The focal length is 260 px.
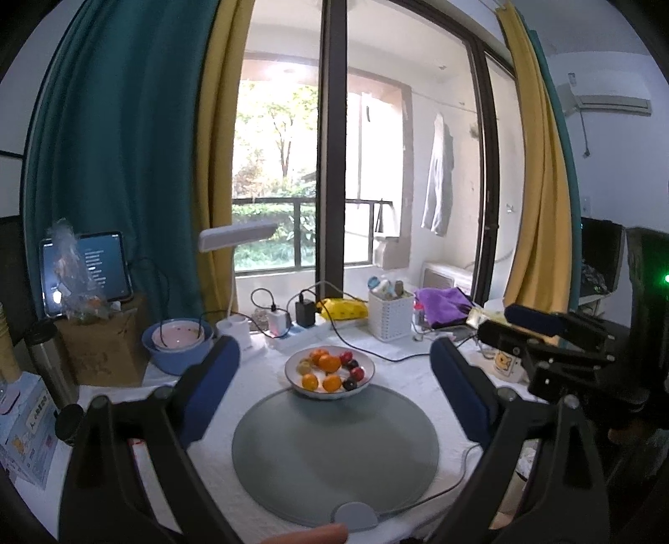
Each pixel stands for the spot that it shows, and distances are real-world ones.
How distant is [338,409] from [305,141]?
975 mm

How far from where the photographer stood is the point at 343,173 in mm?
705

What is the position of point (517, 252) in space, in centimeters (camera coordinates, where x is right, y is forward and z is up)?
(89.3, 101.0, 8.8)

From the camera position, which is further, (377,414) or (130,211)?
(130,211)

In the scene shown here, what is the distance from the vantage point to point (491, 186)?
1009 mm

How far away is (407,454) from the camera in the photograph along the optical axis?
29.3cm

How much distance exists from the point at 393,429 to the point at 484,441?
0.349 meters

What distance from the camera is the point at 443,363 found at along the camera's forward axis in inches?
3.87

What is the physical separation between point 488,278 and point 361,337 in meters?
0.865

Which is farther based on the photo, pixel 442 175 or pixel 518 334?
pixel 442 175

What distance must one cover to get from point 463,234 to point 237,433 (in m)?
1.786

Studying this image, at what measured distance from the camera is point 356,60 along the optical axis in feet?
3.495

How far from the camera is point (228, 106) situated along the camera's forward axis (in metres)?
0.421

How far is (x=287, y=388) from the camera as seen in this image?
45.3cm

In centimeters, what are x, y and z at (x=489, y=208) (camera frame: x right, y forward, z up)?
(74.5, 103.3, 29.5)

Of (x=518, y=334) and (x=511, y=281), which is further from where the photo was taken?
(x=511, y=281)

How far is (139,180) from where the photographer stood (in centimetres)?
45.3

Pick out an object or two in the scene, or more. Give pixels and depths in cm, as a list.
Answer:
- round grey mat [335, 452]: 30.4 cm
